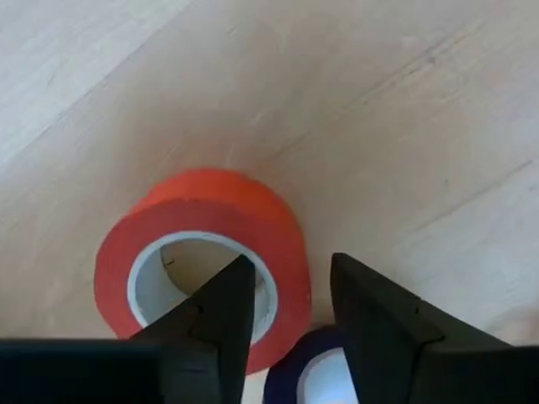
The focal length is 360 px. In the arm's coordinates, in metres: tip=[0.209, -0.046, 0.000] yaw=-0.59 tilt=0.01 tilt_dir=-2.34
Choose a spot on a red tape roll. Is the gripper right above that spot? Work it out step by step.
Red tape roll: pixel (211, 205)
Going straight down, the gripper lands at: (291, 269)
Offset right in the picture ≈ -0.021 m
Offset up in the picture ≈ 0.023 m
Picture right, in the arm's axes = (cos(yaw), sin(yaw)) = (cos(-0.59), sin(-0.59)) = (0.831, -0.556)
Picture up, in the arm's axes = (-sin(yaw), cos(yaw)) = (0.556, 0.831)
Move = offset right × picture right + offset up × picture up = -0.021 × (0.831, -0.556) + 0.023 × (0.556, 0.831) = (-0.005, 0.031) m
Goal = tip + move = (0.209, -0.046) + (-0.005, 0.031) = (0.204, -0.015) m
Distance to move = √((-0.005)² + 0.031²) = 0.031 m
Lined up (within 0.02 m)? 0.031 ≥ 0.02, so no
